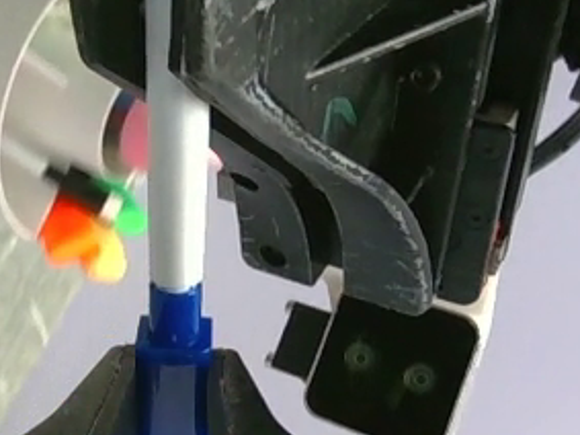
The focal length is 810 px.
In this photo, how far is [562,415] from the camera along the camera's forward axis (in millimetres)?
608

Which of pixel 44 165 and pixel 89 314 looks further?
pixel 89 314

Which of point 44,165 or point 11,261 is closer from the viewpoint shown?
point 44,165

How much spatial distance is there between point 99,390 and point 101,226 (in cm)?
29.7

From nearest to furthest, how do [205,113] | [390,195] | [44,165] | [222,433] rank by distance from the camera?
[222,433]
[205,113]
[390,195]
[44,165]

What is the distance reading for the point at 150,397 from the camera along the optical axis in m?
0.13

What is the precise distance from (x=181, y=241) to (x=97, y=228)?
283 millimetres

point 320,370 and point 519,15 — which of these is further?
point 320,370

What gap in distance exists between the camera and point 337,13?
135mm

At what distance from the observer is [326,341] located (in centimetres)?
23.7

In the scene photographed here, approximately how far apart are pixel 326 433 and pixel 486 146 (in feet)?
1.54

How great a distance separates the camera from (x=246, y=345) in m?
0.65

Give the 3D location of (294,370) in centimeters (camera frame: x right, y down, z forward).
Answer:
(0.1, 4.7, 24.6)

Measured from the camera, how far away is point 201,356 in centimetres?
13.3

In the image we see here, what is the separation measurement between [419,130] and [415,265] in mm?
30

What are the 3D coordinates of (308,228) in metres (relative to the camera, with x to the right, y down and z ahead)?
(0.004, 0.003, 0.193)

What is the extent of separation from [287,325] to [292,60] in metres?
0.14

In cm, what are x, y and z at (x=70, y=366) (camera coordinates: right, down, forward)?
(-18.2, 12.3, 65.0)

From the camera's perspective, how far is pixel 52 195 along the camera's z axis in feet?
1.30

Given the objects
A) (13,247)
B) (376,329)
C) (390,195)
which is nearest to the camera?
(390,195)

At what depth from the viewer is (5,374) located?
23.87 inches

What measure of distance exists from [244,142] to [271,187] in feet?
0.10

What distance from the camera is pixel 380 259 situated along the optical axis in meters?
0.19
